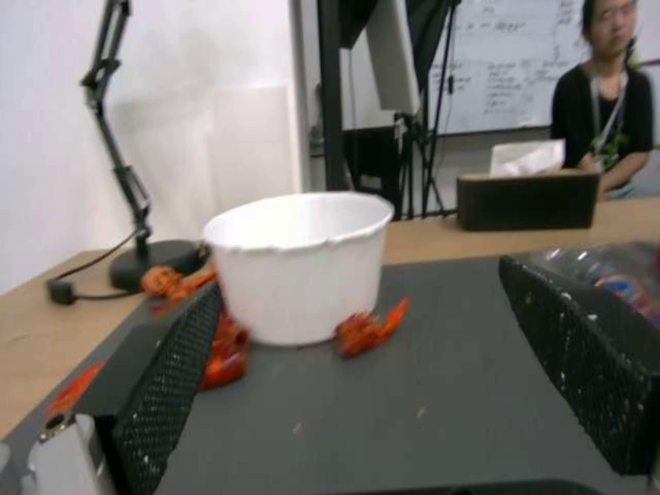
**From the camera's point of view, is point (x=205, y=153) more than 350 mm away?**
yep

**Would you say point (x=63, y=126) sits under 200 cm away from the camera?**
yep

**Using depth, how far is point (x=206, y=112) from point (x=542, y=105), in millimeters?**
Estimated: 2689 mm.

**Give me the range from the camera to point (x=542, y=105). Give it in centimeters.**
That's 252.0 cm.

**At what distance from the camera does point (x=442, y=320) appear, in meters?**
About 0.384 m from the camera.

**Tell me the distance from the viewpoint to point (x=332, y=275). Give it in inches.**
That's 13.1 in.

